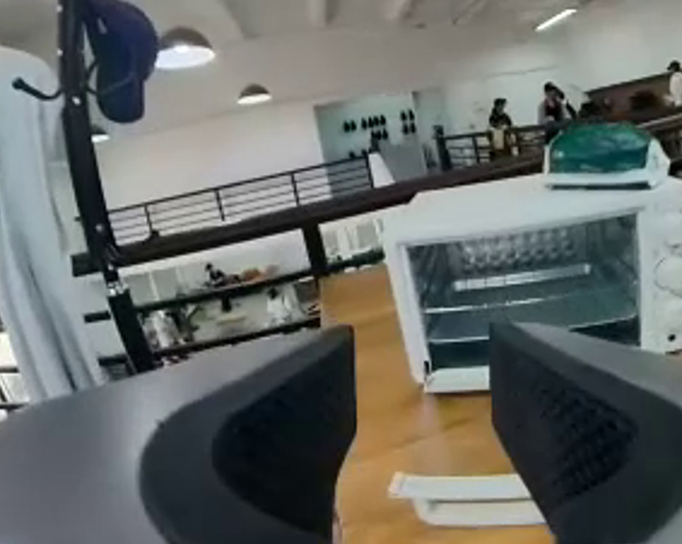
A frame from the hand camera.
**Question:** The point at (203, 203) and the oven at (543, 268): distance? Tell me briefly.
**Answer:** I'd say 6312 mm.

**Question:** The point at (454, 482) and the point at (155, 162): distance? Tell me briefly.
**Answer:** I'd say 6657 mm.

**Question:** The point at (275, 222) and the point at (434, 451): distance? Tell me briefly.
**Answer:** I'd say 917 mm.

**Question:** The point at (447, 239) and the point at (249, 167): distance? Tell me briefly.
**Answer:** I'd say 6130 mm.

